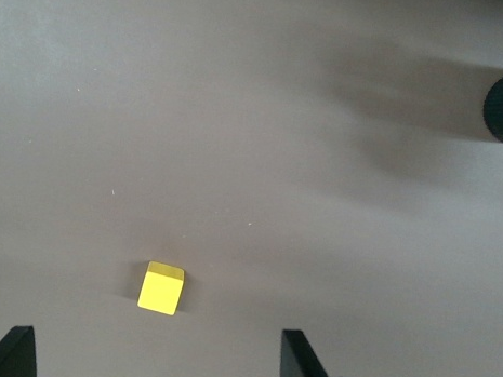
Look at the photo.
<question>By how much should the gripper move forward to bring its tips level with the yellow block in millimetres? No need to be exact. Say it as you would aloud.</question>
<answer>Three hundred seventy-five millimetres.</answer>
